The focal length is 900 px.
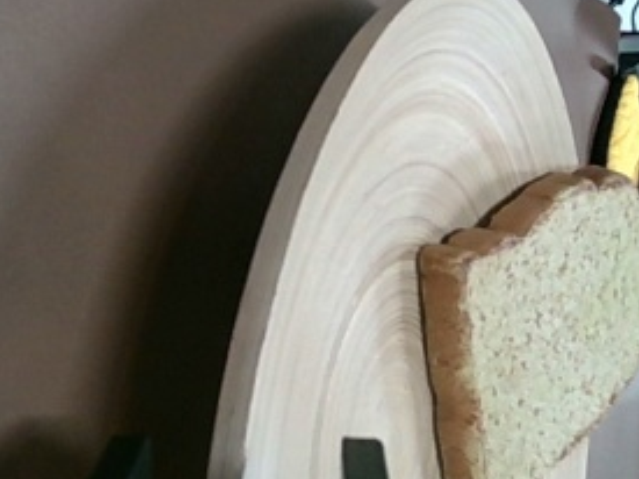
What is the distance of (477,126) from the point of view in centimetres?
32.2

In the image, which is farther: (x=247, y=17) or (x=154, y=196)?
(x=247, y=17)

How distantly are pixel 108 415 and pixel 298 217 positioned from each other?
0.059m

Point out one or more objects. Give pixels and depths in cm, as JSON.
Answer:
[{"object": "plate", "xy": [410, 152], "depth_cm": 28.1}, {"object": "bread", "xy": [537, 347], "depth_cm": 35.6}]

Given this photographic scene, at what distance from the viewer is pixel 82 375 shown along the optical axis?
187 mm

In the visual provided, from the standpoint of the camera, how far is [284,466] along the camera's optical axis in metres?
0.224

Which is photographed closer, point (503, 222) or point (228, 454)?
point (228, 454)

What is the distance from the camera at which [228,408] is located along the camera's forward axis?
0.558 ft

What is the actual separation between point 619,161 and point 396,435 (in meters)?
0.453

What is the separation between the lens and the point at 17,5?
165 millimetres

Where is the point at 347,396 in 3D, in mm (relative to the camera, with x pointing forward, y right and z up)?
(268, 8, -46)

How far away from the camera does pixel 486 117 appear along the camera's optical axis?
1.071 ft

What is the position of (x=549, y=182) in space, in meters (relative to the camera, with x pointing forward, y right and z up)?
(0.363, 0.092, 0.023)

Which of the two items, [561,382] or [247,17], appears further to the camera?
[561,382]

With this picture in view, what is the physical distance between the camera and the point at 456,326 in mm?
313

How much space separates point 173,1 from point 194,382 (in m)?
0.092

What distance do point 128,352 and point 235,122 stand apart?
6.9cm

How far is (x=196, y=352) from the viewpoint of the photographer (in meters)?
0.223
